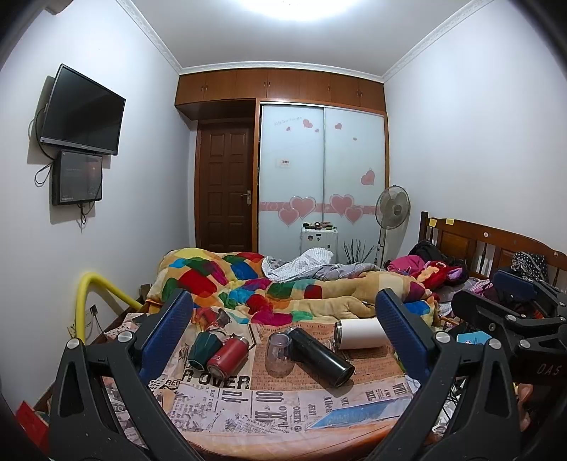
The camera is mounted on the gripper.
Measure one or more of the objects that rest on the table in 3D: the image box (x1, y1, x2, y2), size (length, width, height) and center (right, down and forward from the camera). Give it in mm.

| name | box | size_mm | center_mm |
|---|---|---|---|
| clear glass cup | [265, 332, 294, 377] | [59, 57, 86] | [-7, 297, 456] |
| dark green mug | [187, 331, 223, 371] | [84, 55, 73] | [-196, 305, 447] |

